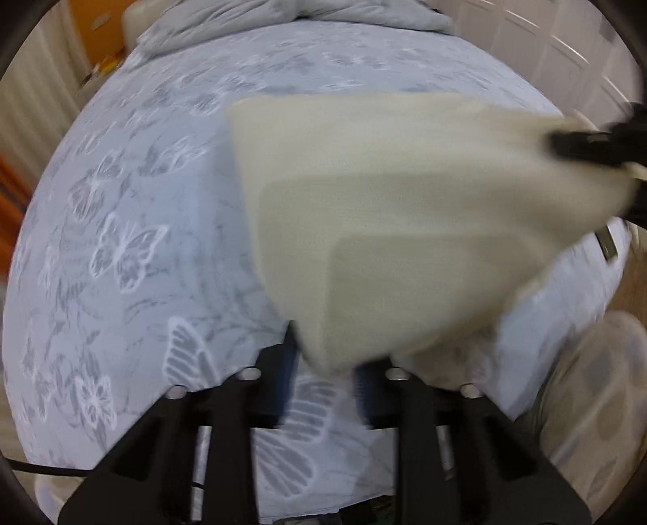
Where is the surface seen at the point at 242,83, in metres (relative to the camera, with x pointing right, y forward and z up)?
(-0.141, 0.338, 0.317)

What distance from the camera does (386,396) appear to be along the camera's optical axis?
7.4 centimetres

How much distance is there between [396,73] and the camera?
0.36 meters

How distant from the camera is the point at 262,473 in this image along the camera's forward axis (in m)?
0.13

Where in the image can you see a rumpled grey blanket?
(283,15)

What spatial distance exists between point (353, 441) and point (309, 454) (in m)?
0.03

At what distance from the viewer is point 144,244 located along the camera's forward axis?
0.20 m

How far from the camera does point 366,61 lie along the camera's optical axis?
0.39 meters

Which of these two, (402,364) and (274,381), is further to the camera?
(402,364)

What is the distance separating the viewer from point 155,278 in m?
0.19

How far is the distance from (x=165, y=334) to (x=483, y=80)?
2.692ft

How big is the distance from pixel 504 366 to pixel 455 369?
0.05m

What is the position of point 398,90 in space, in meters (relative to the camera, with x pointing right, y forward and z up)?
(0.125, 0.328, 0.289)

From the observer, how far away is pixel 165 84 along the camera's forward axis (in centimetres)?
37.7

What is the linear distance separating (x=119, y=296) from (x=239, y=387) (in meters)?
0.20

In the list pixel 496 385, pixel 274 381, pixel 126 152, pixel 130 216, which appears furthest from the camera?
pixel 126 152

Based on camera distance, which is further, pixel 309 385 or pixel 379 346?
pixel 309 385

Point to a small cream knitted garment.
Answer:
[384,210]

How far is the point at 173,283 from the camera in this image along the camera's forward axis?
188 millimetres
